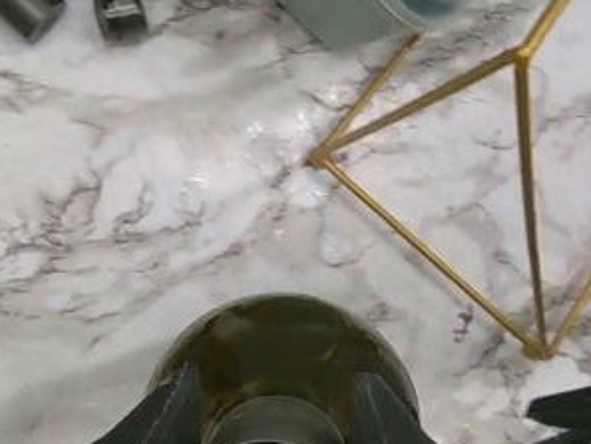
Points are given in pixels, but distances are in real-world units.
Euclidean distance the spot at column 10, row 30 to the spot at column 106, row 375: 18 cm.
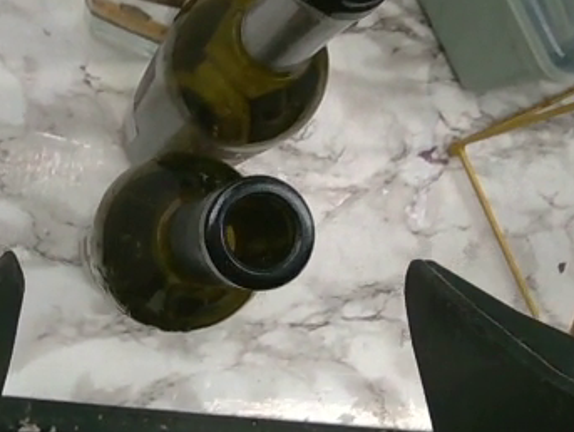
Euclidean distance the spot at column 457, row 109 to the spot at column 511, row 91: 6 cm.
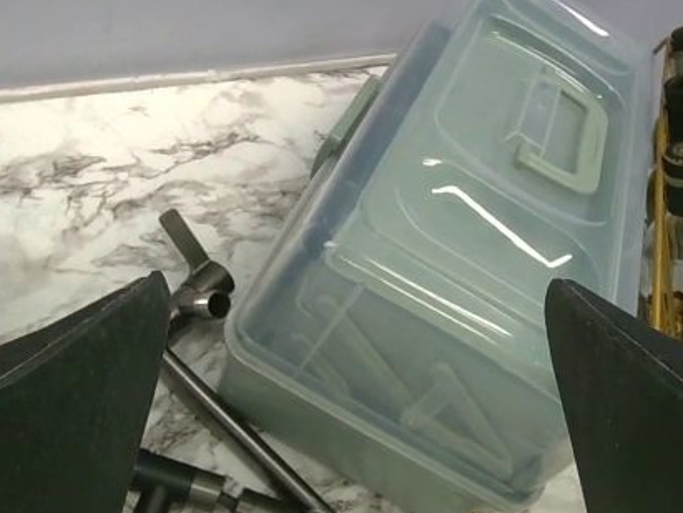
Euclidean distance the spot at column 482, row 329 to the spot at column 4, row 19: 43 cm.
